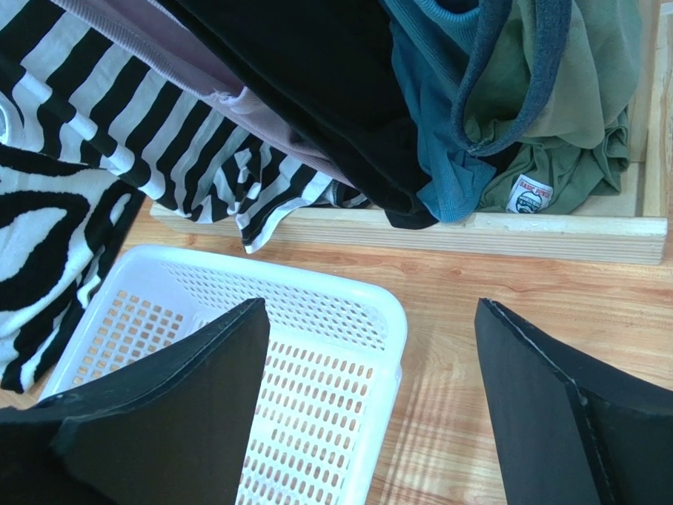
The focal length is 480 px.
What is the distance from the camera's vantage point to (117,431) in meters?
0.066

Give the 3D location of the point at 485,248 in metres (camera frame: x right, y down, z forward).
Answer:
(0.136, -0.003, 0.427)

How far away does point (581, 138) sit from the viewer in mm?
310

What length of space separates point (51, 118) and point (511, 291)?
37.6cm

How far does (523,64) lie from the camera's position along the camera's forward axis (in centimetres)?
25.7

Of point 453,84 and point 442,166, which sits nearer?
point 453,84

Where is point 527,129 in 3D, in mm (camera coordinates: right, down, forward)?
(118, -76, 285)

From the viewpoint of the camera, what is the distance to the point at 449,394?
0.401 meters

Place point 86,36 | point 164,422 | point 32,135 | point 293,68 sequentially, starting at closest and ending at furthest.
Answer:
point 164,422, point 293,68, point 32,135, point 86,36

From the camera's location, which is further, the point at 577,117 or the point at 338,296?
the point at 338,296

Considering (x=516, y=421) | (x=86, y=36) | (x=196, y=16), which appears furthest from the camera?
(x=86, y=36)

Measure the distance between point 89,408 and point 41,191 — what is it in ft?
2.261

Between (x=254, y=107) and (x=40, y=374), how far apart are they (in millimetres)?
567

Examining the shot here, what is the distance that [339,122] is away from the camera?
0.313 m

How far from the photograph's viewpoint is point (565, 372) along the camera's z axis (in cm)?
8.3

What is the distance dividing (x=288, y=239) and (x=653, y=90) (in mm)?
377

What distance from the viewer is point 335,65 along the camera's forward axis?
1.000 feet

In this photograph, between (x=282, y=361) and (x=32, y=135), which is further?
(x=282, y=361)

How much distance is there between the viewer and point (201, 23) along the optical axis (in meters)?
0.224

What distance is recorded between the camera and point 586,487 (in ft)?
0.222

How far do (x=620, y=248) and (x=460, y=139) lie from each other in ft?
0.574

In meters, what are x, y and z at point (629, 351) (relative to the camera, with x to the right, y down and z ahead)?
(0.226, 0.076, 0.349)

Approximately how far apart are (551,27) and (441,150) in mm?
193
